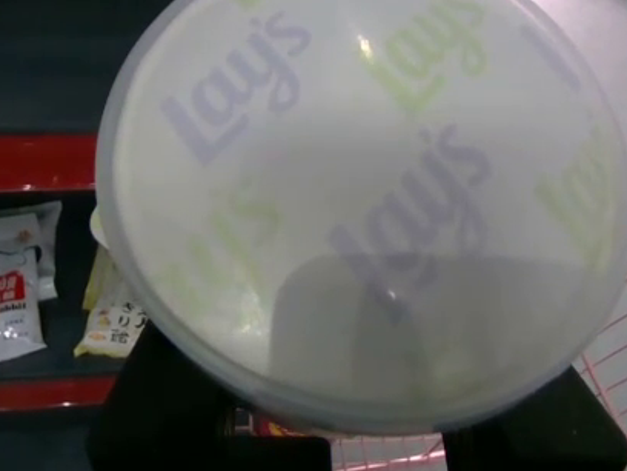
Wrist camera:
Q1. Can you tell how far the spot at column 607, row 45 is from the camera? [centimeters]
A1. Approx. 234.1cm.

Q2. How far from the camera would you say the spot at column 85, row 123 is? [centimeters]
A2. Approx. 32.2cm.

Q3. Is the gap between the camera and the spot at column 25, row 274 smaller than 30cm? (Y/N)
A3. N.

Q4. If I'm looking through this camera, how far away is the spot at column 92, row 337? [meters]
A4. Approx. 0.635m.

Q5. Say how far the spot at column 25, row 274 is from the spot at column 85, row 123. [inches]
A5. Approx. 16.9in.

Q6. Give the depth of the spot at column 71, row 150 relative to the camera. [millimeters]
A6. Approx. 314mm.

